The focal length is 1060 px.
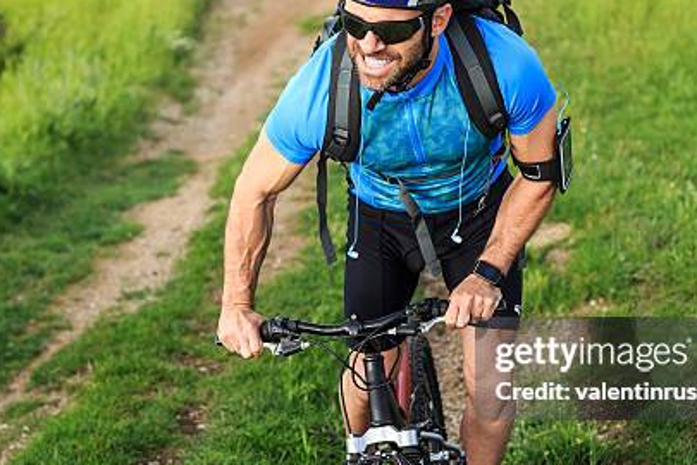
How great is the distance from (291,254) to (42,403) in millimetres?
3099

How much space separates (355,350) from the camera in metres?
4.17

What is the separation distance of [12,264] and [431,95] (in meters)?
7.27

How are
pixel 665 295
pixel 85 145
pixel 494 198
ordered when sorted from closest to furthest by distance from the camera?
pixel 494 198 < pixel 665 295 < pixel 85 145

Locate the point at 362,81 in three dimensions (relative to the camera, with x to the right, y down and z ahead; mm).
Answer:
(54, -584, 4109)

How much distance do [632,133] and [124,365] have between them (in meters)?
6.21

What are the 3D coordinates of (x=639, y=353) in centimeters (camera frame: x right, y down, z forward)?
(189, 79, 678)

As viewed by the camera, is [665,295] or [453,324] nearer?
[453,324]

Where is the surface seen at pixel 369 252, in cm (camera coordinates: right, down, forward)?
(9, 9, 475)

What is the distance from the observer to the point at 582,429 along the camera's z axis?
623 cm

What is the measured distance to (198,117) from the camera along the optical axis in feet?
52.3

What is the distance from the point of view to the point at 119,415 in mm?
7181

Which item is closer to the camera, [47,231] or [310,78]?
[310,78]

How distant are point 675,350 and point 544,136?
267cm

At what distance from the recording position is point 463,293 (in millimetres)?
3933

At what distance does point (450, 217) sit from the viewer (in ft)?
15.4

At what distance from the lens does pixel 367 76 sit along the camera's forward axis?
13.3ft

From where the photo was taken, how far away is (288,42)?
18430 mm

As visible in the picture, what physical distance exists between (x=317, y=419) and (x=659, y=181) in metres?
4.40

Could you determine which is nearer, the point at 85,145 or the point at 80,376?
the point at 80,376

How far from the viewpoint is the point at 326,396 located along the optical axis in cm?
708

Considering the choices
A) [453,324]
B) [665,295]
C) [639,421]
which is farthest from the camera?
[665,295]

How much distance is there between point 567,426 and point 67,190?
8242 millimetres
